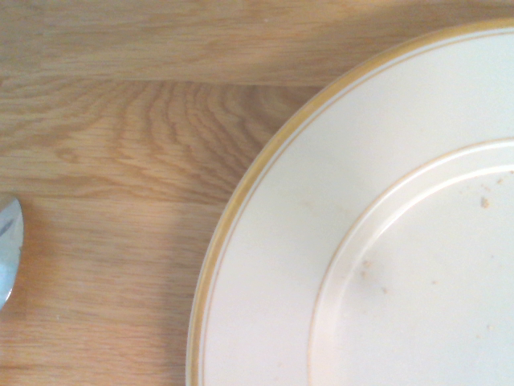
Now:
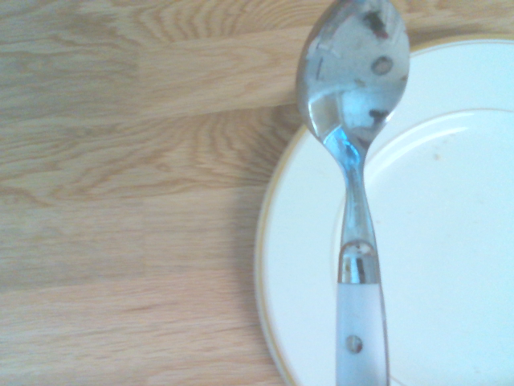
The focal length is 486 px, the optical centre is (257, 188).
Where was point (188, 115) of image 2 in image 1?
[114, 79]
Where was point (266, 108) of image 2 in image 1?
[236, 84]
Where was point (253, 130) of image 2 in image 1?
[213, 117]
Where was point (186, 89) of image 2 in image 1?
[116, 38]
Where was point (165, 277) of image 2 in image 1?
[55, 324]
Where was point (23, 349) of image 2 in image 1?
out of view
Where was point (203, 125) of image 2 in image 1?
[136, 99]
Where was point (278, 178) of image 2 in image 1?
[238, 206]
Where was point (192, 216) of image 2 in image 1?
[104, 238]
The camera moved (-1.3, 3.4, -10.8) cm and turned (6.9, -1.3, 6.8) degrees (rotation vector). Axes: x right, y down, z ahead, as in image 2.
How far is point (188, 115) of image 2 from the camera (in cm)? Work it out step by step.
Match in image 1: (114, 79)
Lens distortion: small
Without the rotation = (114, 79) rotated by (-6.9, 1.3, -6.8) degrees = (120, 156)
Parallax in x = 120 - 188 = -68 px
Pixels from centre = 120 - 257 = -137 px
Depth = (focal length * move right - pixels from centre * move ahead) / parallax = (486 * (-1.3) - (-137) * (-10.8)) / (-68) = (-631.8 - 1479.6) / (-68) = -2111.4 / (-68) = 31.1 cm
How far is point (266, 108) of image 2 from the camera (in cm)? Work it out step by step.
Match in image 1: (236, 84)
Lens distortion: small
Without the rotation = (236, 84) rotated by (-6.9, 1.3, -6.8) degrees = (239, 146)
Parallax in y = 146 - 108 = 38 px
Pixels from centre = 146 - 188 = -42 px
Depth = (focal length * move down - pixels from centre * move ahead) / parallax = (486 * 3.4 - (-42) * (-10.8)) / 38 = (1652.4 - 453.6) / 38 = 1198.8 / 38 = 31.5 cm
